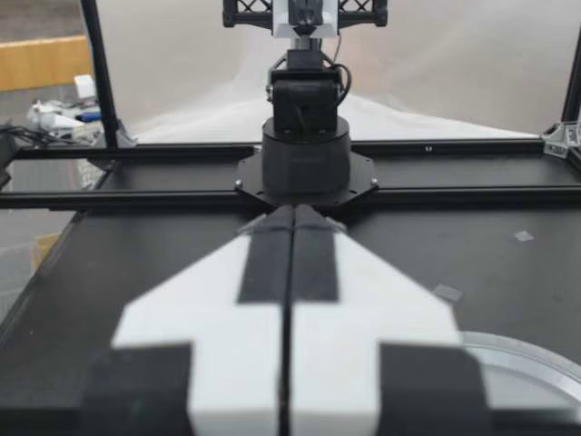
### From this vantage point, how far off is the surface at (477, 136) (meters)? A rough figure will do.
~0.99 meters

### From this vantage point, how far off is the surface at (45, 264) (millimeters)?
~712 millimeters

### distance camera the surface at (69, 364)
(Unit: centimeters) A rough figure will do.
~55 centimeters

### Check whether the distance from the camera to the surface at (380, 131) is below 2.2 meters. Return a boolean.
true

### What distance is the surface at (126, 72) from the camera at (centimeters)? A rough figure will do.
~95 centimeters

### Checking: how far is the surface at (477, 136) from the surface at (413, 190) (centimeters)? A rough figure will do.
~24 centimeters

